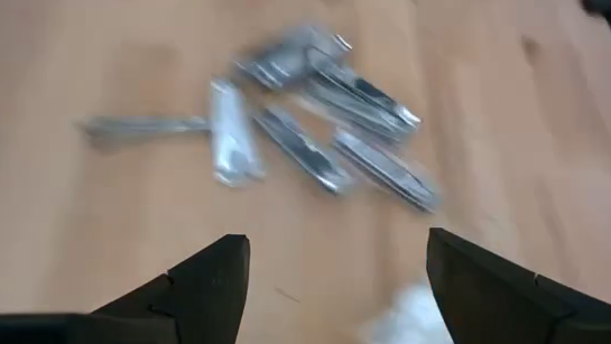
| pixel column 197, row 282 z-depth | 7.0 centimeters. |
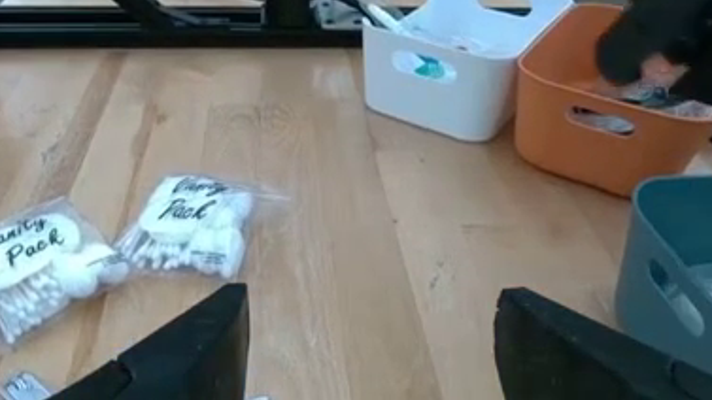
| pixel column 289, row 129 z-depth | 52.5 centimeters. |
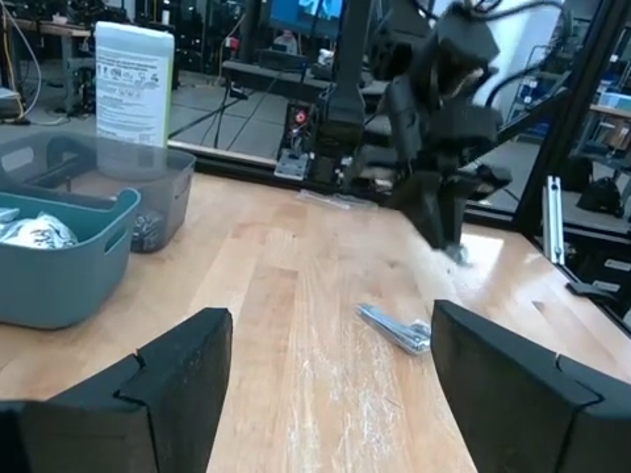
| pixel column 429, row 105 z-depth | 44.7 centimeters. |
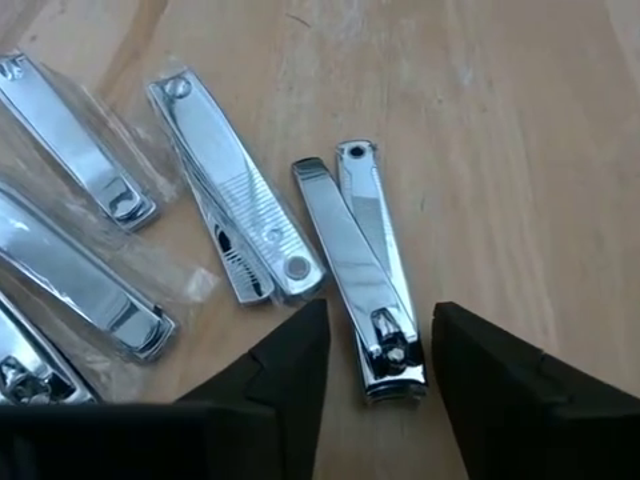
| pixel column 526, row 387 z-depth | 6.2 centimeters. |
